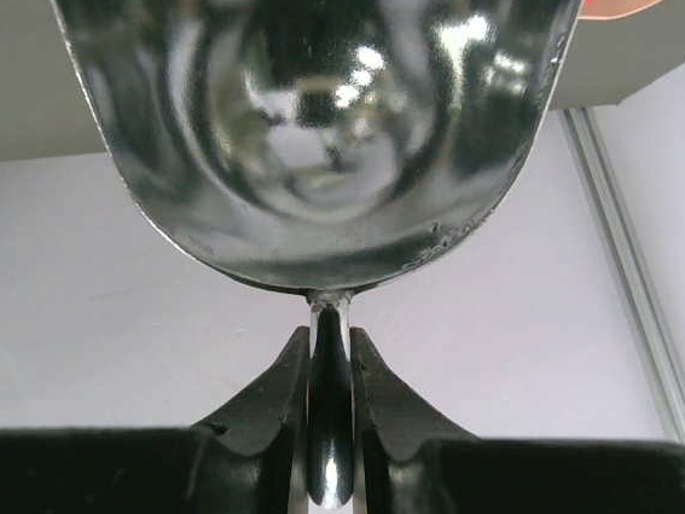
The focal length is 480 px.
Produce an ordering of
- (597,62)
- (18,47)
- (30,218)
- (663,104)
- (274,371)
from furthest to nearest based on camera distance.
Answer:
1. (663,104)
2. (597,62)
3. (30,218)
4. (18,47)
5. (274,371)

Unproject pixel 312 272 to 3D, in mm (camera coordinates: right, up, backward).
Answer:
(-5, -3, -81)

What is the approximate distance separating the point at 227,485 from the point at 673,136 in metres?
0.680

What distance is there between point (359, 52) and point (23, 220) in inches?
17.05

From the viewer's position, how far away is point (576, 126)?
2.116 ft

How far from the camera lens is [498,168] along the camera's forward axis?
83mm

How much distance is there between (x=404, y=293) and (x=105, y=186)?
313 mm

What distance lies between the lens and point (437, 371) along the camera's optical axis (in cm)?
50.8

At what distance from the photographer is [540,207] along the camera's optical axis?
607 millimetres

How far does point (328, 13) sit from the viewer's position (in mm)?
74

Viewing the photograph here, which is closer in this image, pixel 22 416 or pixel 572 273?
pixel 22 416

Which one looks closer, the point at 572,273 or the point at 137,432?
the point at 137,432

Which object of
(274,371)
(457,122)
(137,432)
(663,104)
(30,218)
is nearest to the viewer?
(137,432)

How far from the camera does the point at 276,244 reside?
0.272 ft

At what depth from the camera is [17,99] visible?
11.62 inches

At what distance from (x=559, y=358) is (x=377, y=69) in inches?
22.57

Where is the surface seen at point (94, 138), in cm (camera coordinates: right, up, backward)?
(-18.9, 9.0, -36.2)

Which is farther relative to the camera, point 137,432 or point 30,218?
point 30,218

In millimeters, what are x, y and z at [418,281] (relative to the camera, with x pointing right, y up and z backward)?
(84, -27, -524)

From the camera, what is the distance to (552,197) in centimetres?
61.8

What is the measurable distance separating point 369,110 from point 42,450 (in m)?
0.067

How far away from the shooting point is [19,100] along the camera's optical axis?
297 mm

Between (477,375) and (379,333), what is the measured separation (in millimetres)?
127
